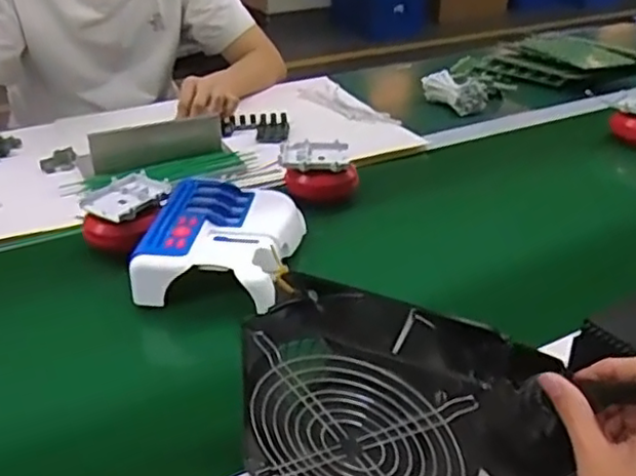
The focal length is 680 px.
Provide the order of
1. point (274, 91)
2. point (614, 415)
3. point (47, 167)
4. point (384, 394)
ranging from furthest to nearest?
point (274, 91) → point (47, 167) → point (614, 415) → point (384, 394)

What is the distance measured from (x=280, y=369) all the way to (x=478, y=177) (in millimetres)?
679

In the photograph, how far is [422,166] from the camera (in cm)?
98.2

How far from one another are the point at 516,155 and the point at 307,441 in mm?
693

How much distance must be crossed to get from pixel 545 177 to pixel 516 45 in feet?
1.222

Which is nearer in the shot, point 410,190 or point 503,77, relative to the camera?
point 410,190

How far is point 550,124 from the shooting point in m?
0.986

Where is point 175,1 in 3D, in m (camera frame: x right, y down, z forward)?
(-0.252, -0.420, 1.205)

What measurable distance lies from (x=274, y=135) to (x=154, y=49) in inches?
15.23

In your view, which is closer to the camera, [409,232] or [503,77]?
[409,232]

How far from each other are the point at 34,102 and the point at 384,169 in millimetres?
749

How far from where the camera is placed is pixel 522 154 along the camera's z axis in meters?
0.999

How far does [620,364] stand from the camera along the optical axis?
420 millimetres

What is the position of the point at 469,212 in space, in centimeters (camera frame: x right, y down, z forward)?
(22.6, -3.8, 101.2)

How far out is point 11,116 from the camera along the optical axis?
52.72 inches

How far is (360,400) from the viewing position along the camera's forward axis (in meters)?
0.396

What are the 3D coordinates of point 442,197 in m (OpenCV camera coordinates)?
(0.183, -0.060, 0.997)

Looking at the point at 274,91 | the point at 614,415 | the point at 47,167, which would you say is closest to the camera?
the point at 614,415

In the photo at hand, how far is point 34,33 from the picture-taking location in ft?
3.654

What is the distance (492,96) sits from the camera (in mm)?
1088

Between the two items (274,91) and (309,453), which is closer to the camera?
(309,453)

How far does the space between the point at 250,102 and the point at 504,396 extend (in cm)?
75.6

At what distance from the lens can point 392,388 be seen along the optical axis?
1.251 feet
